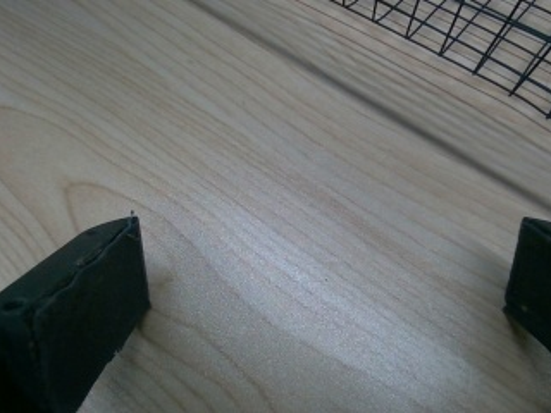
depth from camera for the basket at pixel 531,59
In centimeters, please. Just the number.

13.1

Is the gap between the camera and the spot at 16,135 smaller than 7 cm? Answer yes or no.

No

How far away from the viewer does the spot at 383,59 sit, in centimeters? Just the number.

13.3

